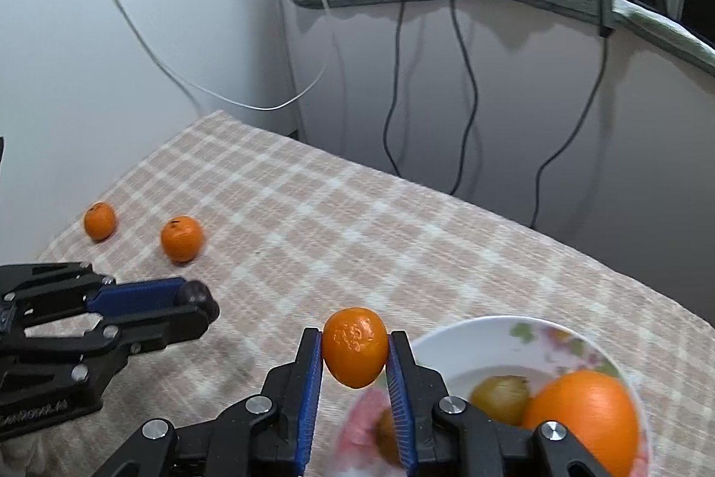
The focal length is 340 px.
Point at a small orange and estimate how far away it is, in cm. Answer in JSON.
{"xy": [355, 354], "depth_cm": 11.0}
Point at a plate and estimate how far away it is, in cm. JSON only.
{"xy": [464, 348], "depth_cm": 17.1}
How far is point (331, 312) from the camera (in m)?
0.223
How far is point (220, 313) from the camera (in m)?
0.227
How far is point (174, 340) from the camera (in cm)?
14.2
